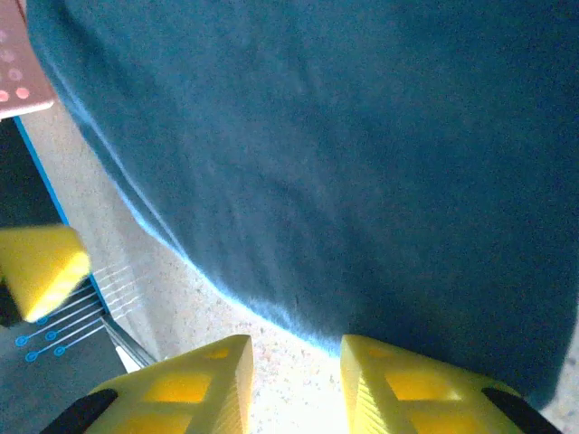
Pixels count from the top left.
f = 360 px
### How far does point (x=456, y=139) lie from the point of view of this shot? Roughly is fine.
About 3 in.

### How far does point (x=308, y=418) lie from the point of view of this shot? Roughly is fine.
About 9 in.

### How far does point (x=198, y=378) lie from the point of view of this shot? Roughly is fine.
About 3 in.

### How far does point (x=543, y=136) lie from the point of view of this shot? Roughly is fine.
About 3 in.

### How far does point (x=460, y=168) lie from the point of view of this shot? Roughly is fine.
About 3 in.

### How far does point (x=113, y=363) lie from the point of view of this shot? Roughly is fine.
About 29 in.

